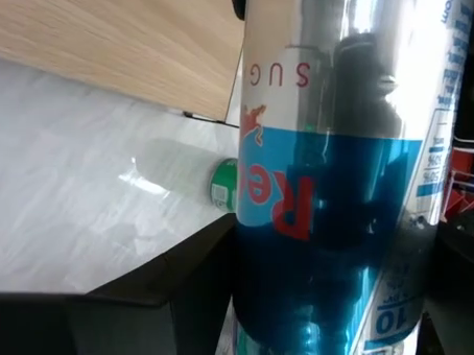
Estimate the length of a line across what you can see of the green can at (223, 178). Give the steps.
Actual size ≈ 5.8 cm
Edges: (222, 208), (225, 159)
Apparent size = √((225 - 222)² + (208 - 159)²) = 49 px
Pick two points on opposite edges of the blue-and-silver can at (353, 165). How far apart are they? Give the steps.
Actual size ≈ 4.9 cm
Edges: (239, 161), (445, 170)
Apparent size = √((445 - 239)² + (170 - 161)²) = 206 px
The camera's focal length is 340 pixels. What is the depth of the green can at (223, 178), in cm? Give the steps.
Distance = focal length × actual size / apparent size = 340 × 5.8 / 49 = 40.2 cm
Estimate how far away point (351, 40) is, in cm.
6.6
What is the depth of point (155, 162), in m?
0.317
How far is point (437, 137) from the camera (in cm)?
7.4
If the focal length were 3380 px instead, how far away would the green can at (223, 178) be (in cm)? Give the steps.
Distance = focal length × actual size / apparent size = 3380 × 5.8 / 49 = 400.1 cm
